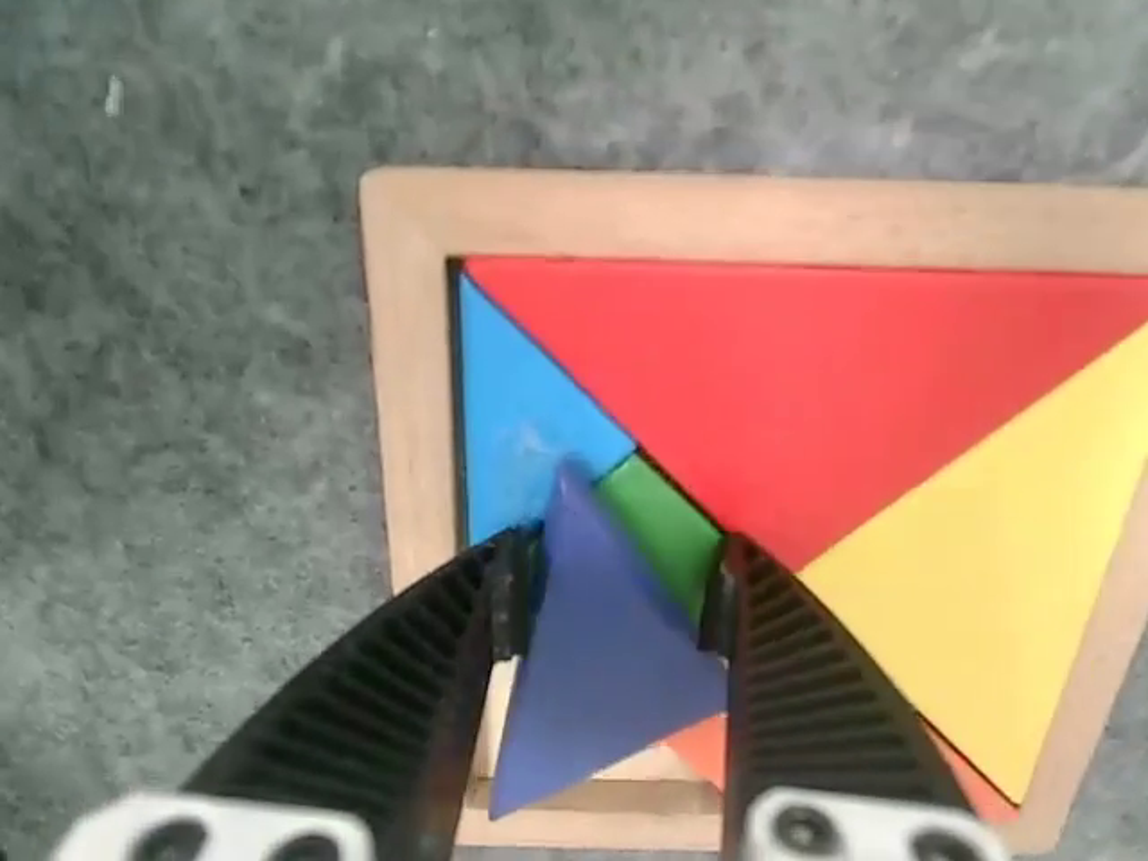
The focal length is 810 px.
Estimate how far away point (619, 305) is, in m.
0.113
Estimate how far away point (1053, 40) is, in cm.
10.8
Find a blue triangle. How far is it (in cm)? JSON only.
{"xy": [612, 680], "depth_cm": 12.6}
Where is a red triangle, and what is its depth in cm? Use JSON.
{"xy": [795, 393], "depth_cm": 11.9}
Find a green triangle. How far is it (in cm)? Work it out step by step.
Pixel: (675, 537)
Edges: (644, 553), (699, 509)
Apparent span = sqrt((699 - 644)^2 + (553 - 509)^2) = 70 px
True span ≈ 1.1 cm
Depth = focal length * true span / apparent span = 810 * 1.1 / 70 = 12.7 cm
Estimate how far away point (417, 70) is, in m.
0.107
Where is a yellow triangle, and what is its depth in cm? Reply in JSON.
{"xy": [965, 587], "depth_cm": 13.2}
